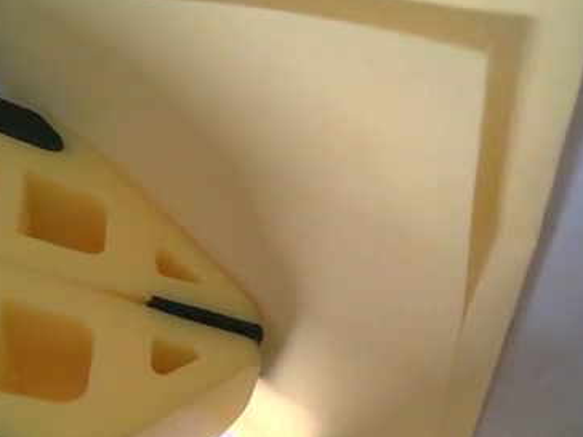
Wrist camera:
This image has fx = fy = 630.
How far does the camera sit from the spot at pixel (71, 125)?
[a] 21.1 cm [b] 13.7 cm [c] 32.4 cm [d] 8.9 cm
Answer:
d
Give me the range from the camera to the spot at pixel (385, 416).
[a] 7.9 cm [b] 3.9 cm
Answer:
a
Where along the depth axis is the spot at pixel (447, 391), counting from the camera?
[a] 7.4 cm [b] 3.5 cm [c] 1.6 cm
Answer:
a
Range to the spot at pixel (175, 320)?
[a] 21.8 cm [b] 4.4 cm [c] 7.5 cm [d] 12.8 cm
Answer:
c
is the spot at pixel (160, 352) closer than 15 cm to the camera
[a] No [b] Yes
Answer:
b
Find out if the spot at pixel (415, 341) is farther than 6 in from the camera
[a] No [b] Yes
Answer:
a
